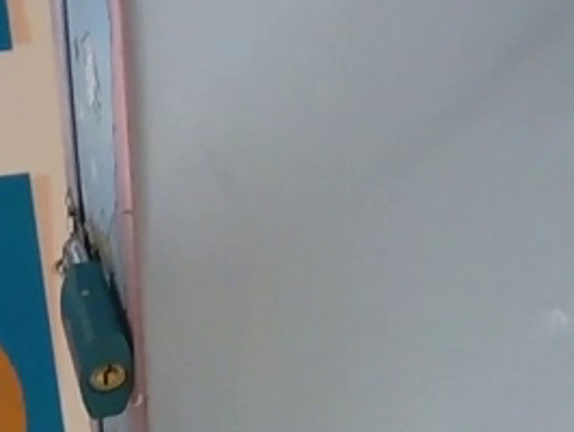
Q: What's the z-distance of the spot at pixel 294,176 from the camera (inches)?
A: Around 6.3 inches
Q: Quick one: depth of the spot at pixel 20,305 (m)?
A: Around 0.686 metres
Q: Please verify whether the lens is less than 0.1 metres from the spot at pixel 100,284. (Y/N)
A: N
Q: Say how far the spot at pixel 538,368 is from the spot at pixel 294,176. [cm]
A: Around 8.6 centimetres
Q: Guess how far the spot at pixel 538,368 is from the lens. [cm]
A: Around 20.7 centimetres
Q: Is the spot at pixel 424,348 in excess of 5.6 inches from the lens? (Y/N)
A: Y
